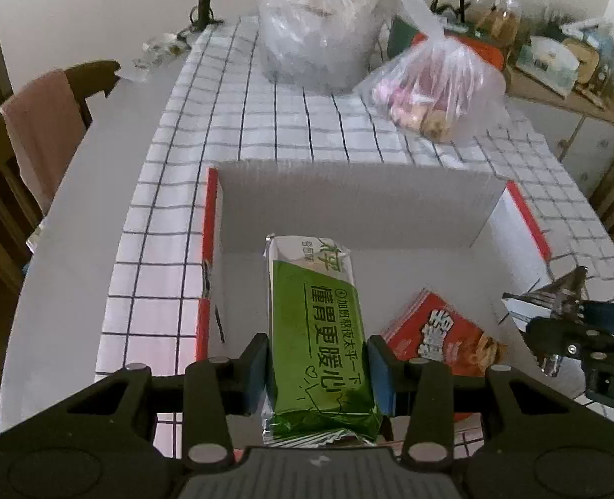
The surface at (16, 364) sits 10.5 in from the camera.
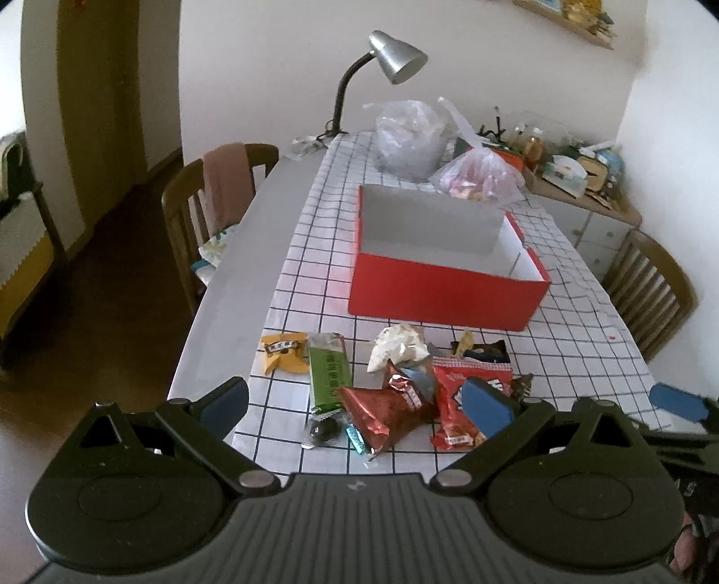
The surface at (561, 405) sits 15.5 in from the camera.
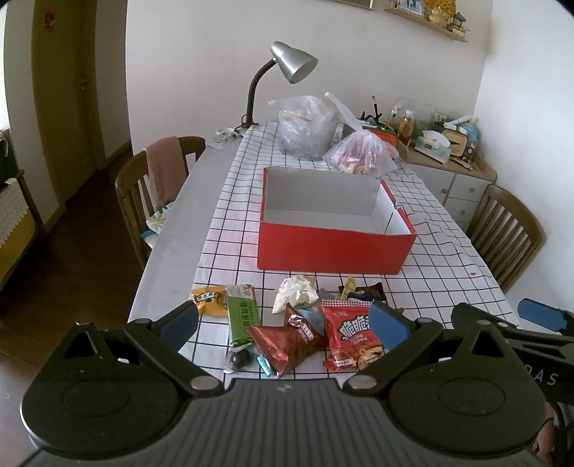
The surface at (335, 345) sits 13.6 in from the camera.
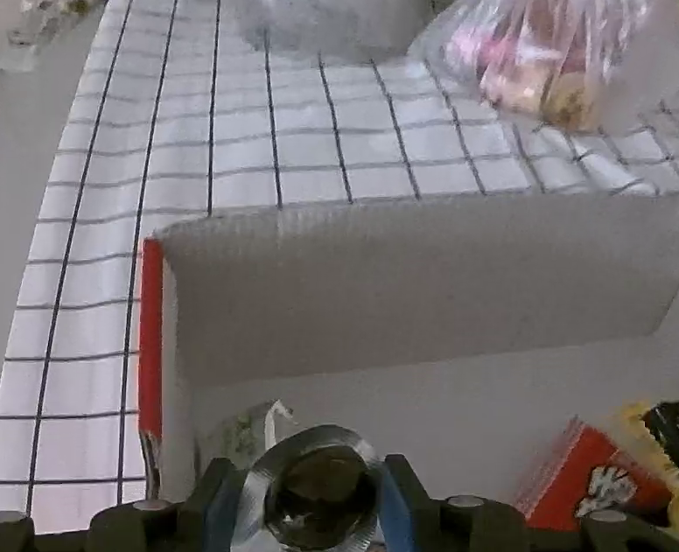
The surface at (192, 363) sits 12.5 in from the camera.
